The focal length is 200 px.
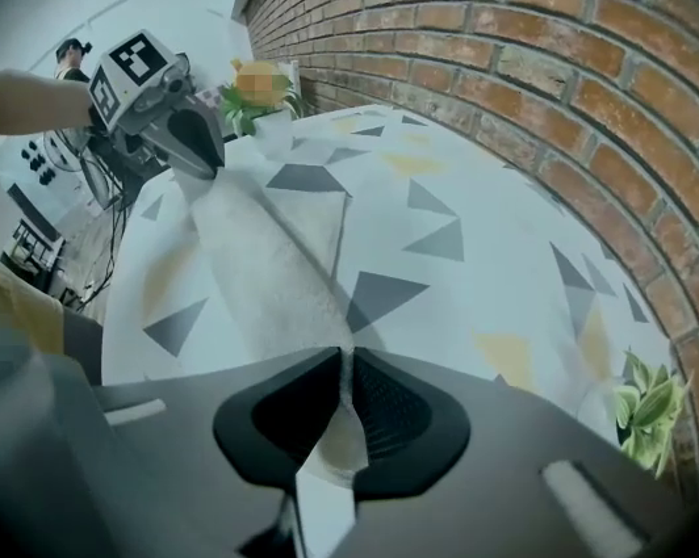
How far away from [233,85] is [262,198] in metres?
0.16

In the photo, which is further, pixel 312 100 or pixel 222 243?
pixel 312 100

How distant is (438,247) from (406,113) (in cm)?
38.9

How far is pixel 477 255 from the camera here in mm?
168

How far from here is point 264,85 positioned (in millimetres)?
165

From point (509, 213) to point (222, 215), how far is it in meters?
0.32

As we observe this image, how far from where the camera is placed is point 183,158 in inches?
6.14

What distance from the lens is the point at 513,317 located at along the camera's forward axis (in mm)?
138

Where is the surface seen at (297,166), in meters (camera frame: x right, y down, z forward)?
(-0.075, -0.160, 0.249)

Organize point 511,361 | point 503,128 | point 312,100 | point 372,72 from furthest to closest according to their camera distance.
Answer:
point 312,100 > point 372,72 > point 503,128 > point 511,361

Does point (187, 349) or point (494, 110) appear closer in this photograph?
point (187, 349)

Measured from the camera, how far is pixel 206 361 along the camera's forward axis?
0.428ft

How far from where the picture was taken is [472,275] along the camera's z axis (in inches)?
6.25

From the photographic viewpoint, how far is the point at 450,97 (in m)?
0.25

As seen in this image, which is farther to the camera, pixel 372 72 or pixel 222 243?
pixel 372 72

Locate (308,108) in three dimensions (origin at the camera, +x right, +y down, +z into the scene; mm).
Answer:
(-208, -834, 753)

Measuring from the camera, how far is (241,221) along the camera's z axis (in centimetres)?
16.2

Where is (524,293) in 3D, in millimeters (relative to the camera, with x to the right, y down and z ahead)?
(159, 18, 147)

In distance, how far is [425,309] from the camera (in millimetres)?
148

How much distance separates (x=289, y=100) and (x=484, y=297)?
1.108 feet

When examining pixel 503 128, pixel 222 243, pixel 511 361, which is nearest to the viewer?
pixel 511 361

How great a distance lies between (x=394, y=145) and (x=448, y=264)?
231mm

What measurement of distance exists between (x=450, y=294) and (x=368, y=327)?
0.07 metres
